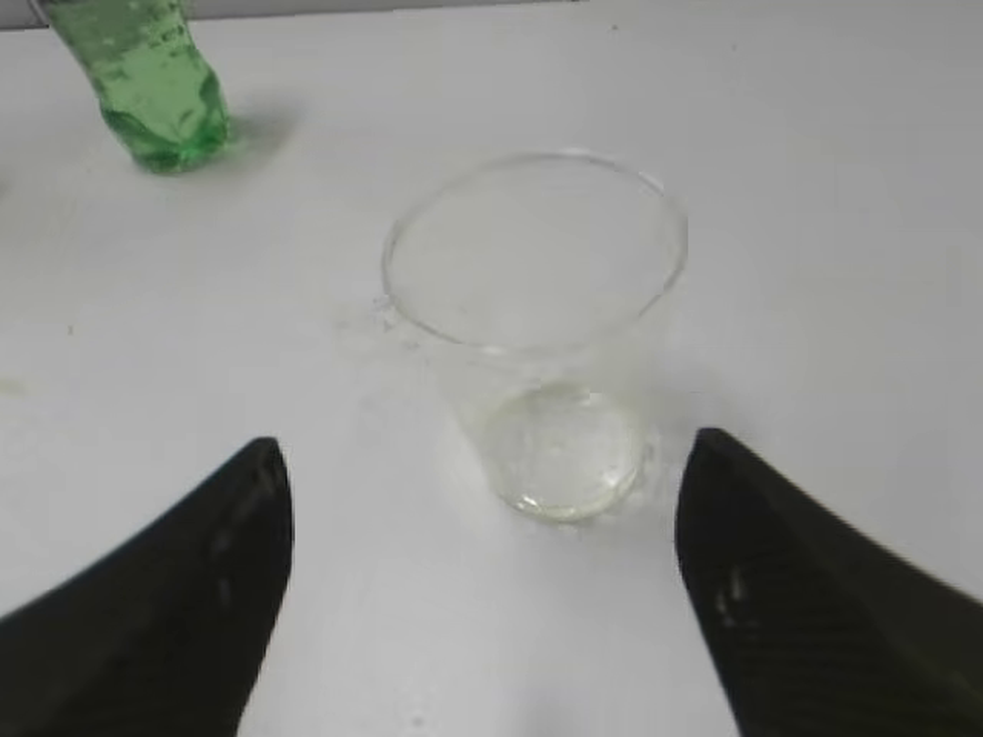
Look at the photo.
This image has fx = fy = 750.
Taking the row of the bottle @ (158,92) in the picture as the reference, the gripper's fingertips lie below it.
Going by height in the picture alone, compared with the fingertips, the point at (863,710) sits lower.
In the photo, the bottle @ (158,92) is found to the left of the gripper.
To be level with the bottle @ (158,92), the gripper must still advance 28.8cm.
